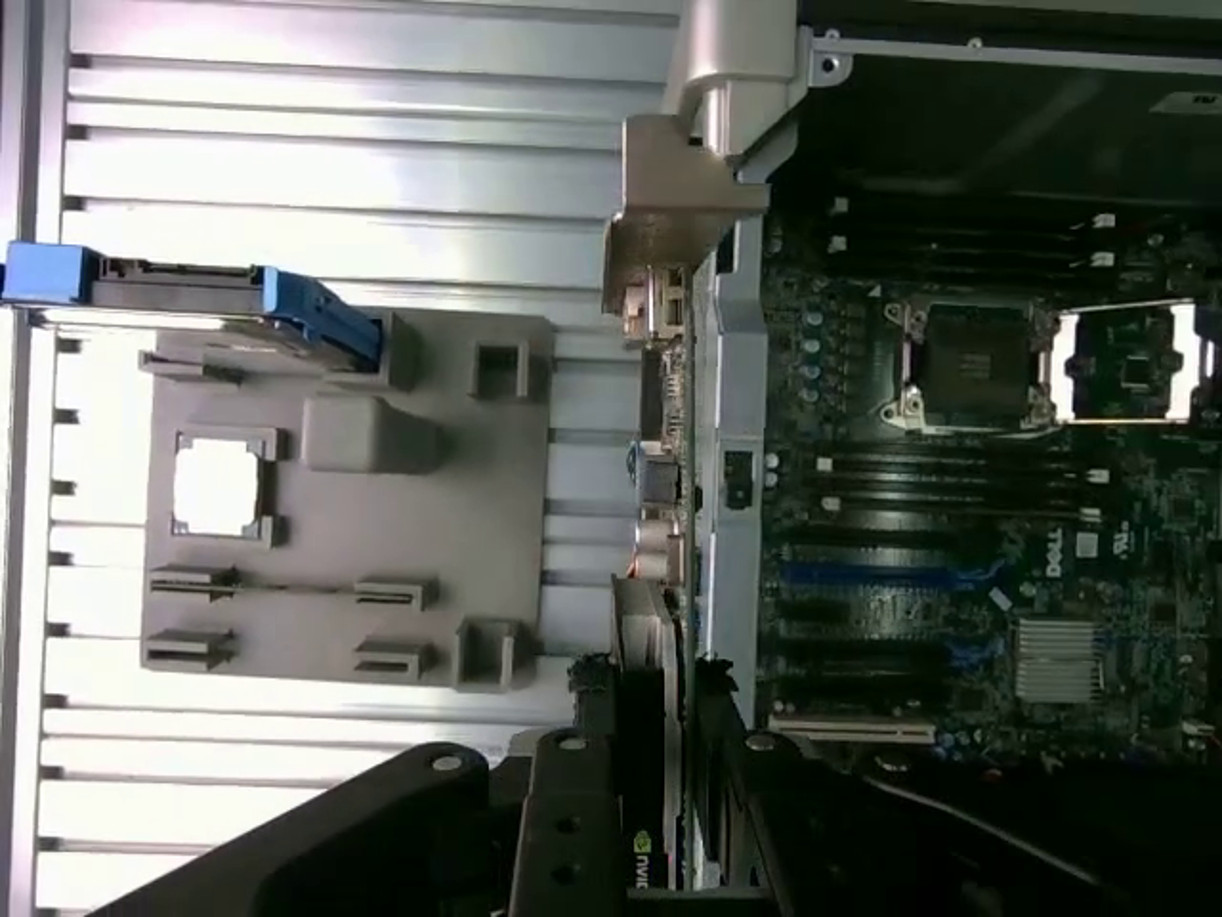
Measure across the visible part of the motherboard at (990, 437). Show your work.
Actual size ≈ 30.7 cm
Opposite edges: (990, 203), (990, 761)
Size in pixels = 761 − 203 = 558 px
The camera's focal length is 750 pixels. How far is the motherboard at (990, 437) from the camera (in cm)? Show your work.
Depth = focal length × actual size ÷ size in pixels = 750 × 30.7 ÷ 558 = 41.3 cm
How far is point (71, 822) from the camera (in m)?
0.424
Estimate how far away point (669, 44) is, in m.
0.423
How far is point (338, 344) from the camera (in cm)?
32.9
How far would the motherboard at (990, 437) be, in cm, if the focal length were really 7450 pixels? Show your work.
Depth = focal length × actual size ÷ size in pixels = 7450 × 30.7 ÷ 558 = 409.9 cm
